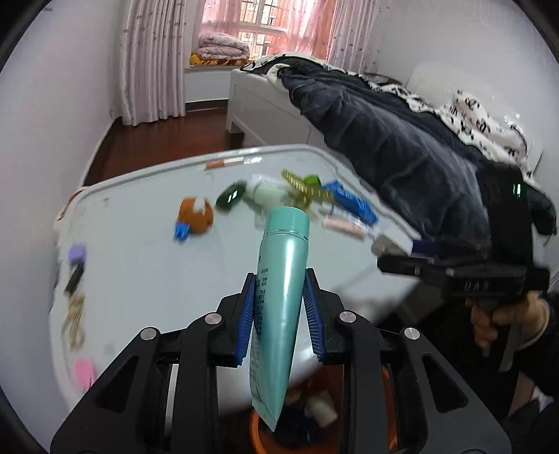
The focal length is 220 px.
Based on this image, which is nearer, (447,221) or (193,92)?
(447,221)

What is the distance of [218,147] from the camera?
50.28 inches

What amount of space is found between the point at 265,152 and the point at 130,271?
15.46 inches

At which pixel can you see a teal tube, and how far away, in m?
(286, 230), 0.120 m

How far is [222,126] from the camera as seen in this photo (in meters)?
1.52

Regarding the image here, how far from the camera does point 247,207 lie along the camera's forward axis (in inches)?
13.94

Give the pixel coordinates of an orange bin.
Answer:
[256, 429]

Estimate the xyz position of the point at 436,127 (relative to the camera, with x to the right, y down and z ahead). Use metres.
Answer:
(0.507, -0.324, 0.502)

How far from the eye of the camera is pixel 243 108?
3.715 feet

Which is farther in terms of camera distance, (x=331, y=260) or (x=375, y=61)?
(x=375, y=61)

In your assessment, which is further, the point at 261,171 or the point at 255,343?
the point at 261,171

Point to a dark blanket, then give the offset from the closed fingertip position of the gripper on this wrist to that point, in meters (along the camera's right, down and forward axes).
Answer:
(384, 139), offset (0.246, -0.243, 0.304)

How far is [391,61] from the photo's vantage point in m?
1.99

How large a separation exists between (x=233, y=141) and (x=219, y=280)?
1.31m

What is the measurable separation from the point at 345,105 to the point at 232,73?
1064 millimetres

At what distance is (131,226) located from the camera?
27.9cm

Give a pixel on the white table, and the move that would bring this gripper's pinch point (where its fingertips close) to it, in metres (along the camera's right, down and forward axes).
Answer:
[157,279], offset (-0.153, 0.029, 0.102)

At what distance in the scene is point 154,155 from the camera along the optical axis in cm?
111.8

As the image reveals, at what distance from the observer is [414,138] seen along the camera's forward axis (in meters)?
0.40

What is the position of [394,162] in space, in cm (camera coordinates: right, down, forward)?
(26.3, -15.2, 42.9)

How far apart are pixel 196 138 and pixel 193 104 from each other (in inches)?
26.02
